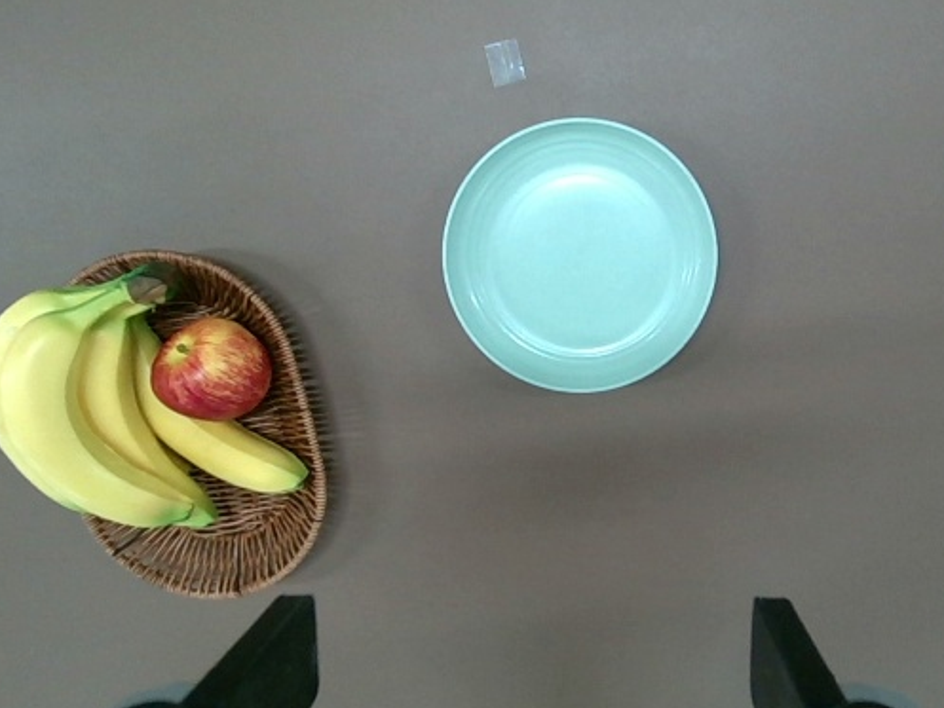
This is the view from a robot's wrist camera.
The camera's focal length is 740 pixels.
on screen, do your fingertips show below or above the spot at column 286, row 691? In the image, the fingertips are above the spot at column 286, row 691.
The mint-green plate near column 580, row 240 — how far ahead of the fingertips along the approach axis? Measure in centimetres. Still 39.1cm.
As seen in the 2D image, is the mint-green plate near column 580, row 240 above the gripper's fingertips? Yes.
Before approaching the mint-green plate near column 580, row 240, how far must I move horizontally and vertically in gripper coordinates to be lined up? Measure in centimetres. Shift 0.7cm to the right and 9.8cm up.
